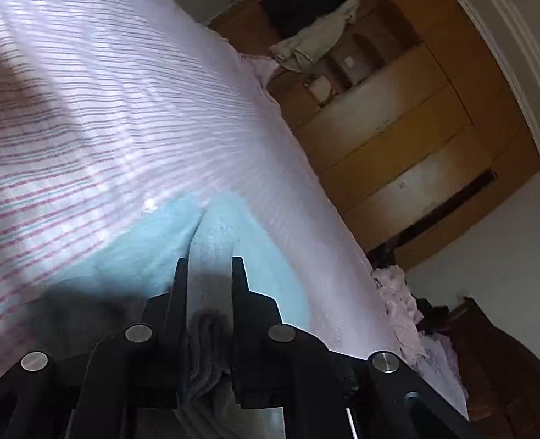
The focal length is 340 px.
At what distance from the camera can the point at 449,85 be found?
2661 mm

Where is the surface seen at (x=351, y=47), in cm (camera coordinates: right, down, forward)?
(93.4, -177.0, 315.3)

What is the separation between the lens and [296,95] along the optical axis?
10.115 feet

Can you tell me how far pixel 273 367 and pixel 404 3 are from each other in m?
3.43

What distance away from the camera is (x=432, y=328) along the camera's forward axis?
1940 mm

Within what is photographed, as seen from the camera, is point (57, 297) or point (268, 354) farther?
point (57, 297)

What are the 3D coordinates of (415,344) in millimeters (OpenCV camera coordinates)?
(703, 594, 1407)

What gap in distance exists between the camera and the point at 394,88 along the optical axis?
277.0 cm

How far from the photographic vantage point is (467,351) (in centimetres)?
169.1

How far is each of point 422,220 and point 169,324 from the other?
3.28 metres

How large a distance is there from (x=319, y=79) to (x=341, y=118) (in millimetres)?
481

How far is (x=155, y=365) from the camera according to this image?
0.07 metres

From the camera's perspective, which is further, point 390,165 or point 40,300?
point 390,165

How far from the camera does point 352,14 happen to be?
9.891 ft

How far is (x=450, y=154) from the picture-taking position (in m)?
2.82

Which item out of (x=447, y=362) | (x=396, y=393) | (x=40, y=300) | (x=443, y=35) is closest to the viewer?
(x=396, y=393)

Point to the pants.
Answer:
(145,251)

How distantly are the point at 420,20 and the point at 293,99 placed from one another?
1.53 m
